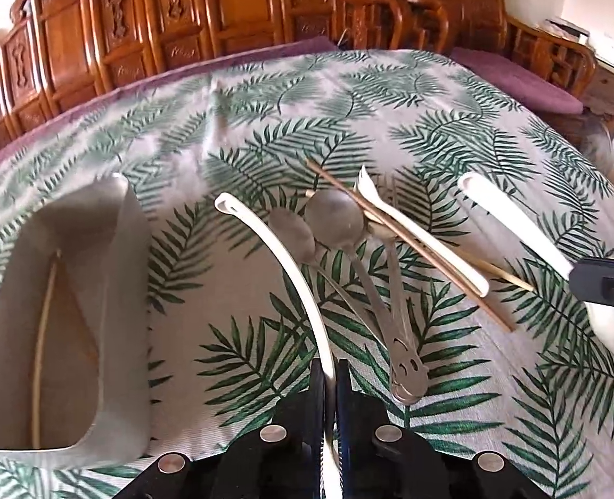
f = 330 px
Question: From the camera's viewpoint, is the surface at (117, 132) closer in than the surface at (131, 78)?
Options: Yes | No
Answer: Yes

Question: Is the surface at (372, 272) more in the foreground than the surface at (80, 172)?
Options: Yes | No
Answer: Yes

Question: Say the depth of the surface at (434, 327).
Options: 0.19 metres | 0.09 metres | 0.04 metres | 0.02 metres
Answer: 0.19 metres

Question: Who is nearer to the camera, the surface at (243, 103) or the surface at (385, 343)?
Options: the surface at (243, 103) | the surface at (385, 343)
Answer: the surface at (385, 343)

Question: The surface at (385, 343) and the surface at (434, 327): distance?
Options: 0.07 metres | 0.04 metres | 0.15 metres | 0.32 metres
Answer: 0.04 metres

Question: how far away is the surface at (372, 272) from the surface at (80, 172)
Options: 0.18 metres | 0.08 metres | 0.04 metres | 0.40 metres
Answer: 0.40 metres

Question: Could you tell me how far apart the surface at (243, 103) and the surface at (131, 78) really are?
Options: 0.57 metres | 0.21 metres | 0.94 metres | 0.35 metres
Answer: 0.94 metres

